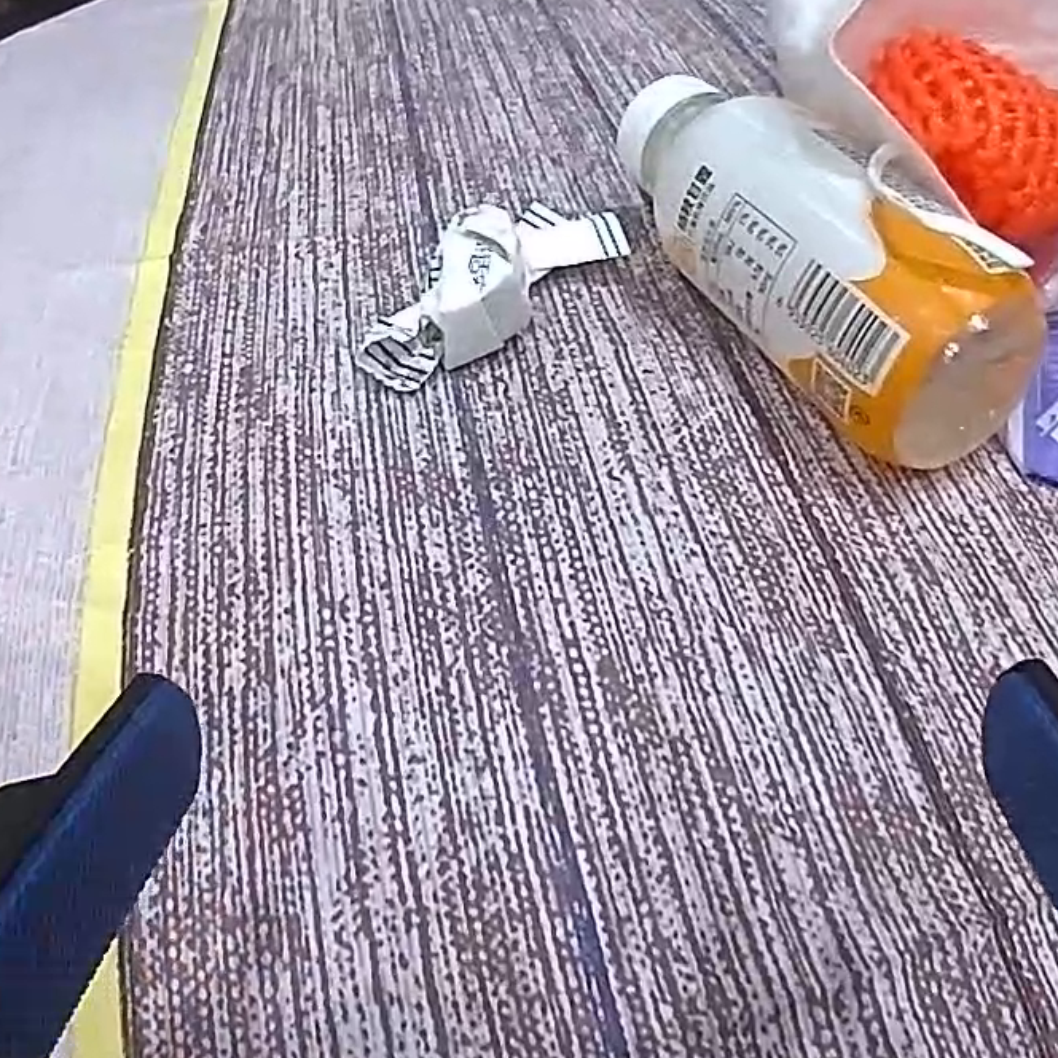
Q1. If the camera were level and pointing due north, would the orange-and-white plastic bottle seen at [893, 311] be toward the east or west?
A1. east

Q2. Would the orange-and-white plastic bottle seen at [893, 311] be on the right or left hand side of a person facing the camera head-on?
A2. left

